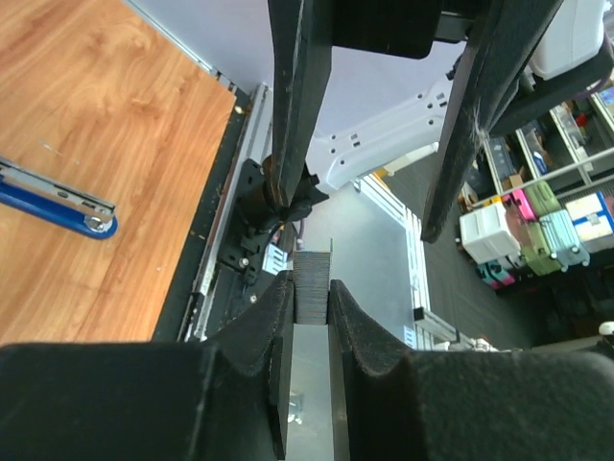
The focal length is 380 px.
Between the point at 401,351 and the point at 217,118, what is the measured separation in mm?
602

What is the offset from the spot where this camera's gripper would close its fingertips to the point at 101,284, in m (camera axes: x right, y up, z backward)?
(-0.218, -0.034, -0.234)

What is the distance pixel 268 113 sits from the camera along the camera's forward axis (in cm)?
72.2

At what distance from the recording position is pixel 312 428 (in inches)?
20.11

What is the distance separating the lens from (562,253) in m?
3.543

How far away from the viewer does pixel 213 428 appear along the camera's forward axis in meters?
0.042

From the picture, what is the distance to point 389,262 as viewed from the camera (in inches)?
33.59

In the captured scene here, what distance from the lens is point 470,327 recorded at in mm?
3108

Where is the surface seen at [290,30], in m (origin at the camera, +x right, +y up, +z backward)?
(-0.006, 0.056, -0.102)

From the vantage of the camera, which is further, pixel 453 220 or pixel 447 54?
pixel 453 220

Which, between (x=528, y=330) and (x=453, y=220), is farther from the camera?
(x=528, y=330)

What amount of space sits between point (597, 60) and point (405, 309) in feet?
1.927

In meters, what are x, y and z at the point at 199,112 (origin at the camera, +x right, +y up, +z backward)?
(-0.178, 0.189, -0.583)

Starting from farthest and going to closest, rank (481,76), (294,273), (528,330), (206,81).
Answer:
1. (528,330)
2. (206,81)
3. (294,273)
4. (481,76)

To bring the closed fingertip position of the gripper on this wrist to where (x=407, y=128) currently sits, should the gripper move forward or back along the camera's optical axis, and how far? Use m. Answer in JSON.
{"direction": "forward", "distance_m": 0.270}

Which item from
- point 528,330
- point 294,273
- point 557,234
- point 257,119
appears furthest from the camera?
point 528,330

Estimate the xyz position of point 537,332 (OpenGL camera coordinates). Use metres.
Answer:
(2.715, -1.193, -4.478)

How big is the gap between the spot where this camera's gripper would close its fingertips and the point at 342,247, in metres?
0.585

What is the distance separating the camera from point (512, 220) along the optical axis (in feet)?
12.028

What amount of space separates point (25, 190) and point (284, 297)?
0.363m

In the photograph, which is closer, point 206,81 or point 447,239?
point 206,81

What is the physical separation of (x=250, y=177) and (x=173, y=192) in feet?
0.473

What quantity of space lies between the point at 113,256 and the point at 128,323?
0.241 feet

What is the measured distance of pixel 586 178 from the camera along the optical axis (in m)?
3.775

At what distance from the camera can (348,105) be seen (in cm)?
76.5

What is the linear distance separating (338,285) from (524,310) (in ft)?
16.706

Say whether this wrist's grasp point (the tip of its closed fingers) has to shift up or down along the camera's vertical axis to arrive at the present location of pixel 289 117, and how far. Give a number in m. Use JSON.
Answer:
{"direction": "up", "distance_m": 0.052}
